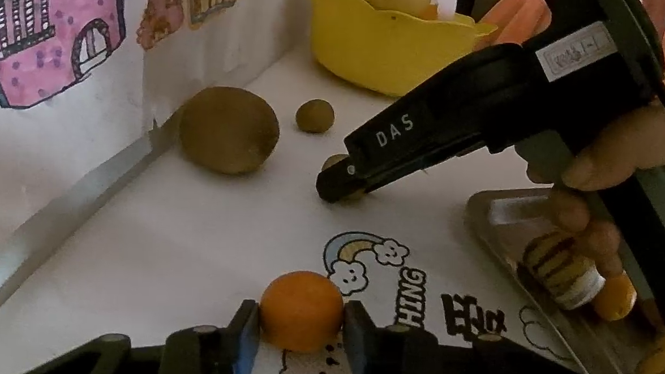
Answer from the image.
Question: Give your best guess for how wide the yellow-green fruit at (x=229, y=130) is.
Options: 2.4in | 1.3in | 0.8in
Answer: 2.4in

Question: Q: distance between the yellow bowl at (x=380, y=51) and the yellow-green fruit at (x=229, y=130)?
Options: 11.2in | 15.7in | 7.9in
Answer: 7.9in

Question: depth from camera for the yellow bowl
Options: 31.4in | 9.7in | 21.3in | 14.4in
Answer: 14.4in

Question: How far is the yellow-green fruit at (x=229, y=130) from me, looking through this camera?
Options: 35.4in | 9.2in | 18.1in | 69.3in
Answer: 9.2in

